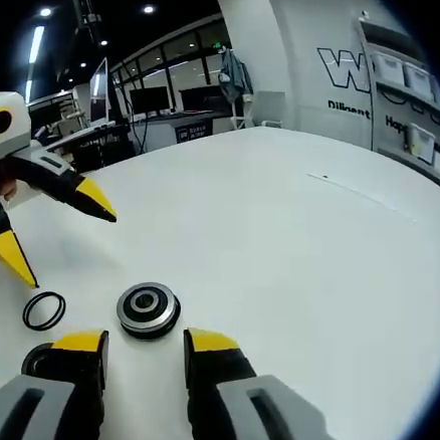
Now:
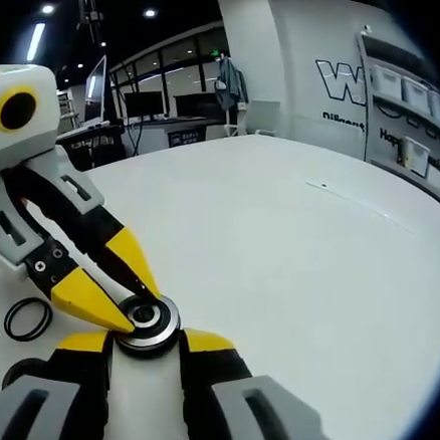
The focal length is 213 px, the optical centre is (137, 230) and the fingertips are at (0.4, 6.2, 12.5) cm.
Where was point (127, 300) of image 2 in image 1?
[130, 290]
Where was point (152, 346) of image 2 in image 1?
[152, 328]
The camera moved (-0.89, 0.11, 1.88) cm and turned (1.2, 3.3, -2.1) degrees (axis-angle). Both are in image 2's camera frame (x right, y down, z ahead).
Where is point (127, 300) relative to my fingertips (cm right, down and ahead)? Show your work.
Same point in image 1: (130, 290)
Lens distortion: small
Corrected for the turn = (130, 290) rotated by (-1.2, -3.3, 2.1) degrees = (115, 295)
Disparity in x = 115 - 127 = -12 px
Pixels from centre = 115 - 137 = -22 px
Depth = (focal length * move right - pixels from centre * move ahead) / disparity = (213 * (-0.89) - (-22) * 1.88) / (-12) = (-189.57 - (-41.36)) / (-12) = -148.21 / (-12) = 12.4 cm
Right of the camera: about -0.6 cm
Down from the camera: about 4.3 cm
Offset = (right, down, depth) - fingertips = (-0.6, 4.3, 12.4) - (0.4, 6.2, 12.5) = (-1.0, -1.9, -0.1) cm
Between the fingers? no
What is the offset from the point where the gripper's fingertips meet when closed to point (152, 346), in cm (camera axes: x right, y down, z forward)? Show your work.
Same point in image 1: (152, 328)
Lens distortion: too large to triangulate
Depth by eye: about 10.6 cm
Right of the camera: about 0.9 cm
Down from the camera: about 6.5 cm
Offset = (right, down, depth) - fingertips = (0.9, 6.5, 10.6) - (0.4, 6.2, 12.5) = (0.5, 0.3, -1.9) cm
Between the fingers? yes
